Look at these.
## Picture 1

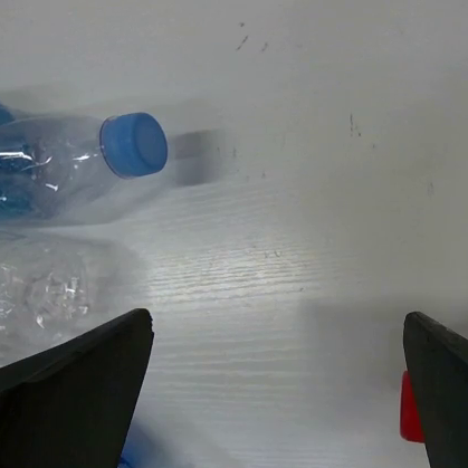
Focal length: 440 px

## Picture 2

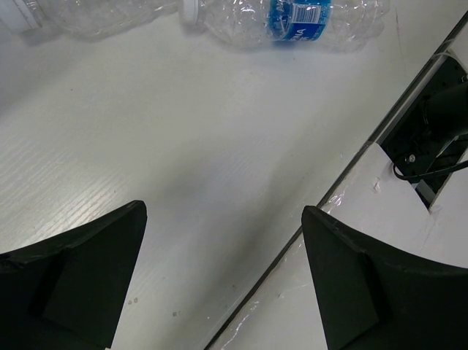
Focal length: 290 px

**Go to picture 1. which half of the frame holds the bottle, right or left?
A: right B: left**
B

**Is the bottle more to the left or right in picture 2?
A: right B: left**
A

